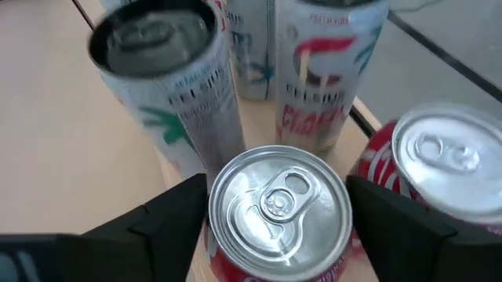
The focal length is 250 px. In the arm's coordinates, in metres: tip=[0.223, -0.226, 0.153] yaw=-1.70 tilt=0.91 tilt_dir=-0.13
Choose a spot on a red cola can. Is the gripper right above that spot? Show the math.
Red cola can: pixel (279, 199)
Where the gripper would land: (278, 185)
Error right in the image ≈ -0.001 m
Error up in the image ≈ -0.010 m
Image right, in the arm's axes = (cos(yaw), sin(yaw)) = (cos(-1.70), sin(-1.70)) = (-0.129, -0.992)
Image up, in the arm's axes = (-sin(yaw), cos(yaw)) = (0.992, -0.129)
Move = error right × image right + error up × image up = -0.001 × (-0.129, -0.992) + (-0.010) × (0.992, -0.129) = (-0.010, 0.002) m
Target = tip + move = (0.223, -0.226) + (-0.010, 0.002) = (0.213, -0.224) m
Length of the move = √((-0.010)² + 0.002²) = 0.010 m
Lined up (within 0.02 m)? 0.010 < 0.02, so yes
